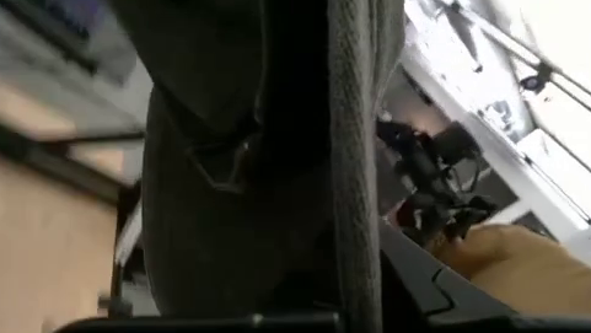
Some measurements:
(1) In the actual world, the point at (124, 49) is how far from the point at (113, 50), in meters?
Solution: 0.044 m
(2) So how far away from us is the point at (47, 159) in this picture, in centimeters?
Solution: 72.2 cm
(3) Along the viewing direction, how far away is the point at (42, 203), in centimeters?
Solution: 67.5 cm
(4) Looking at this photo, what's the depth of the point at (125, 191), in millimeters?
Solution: 827 mm
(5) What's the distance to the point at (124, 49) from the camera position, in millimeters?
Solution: 1013 mm
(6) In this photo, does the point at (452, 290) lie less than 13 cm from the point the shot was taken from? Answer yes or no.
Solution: yes
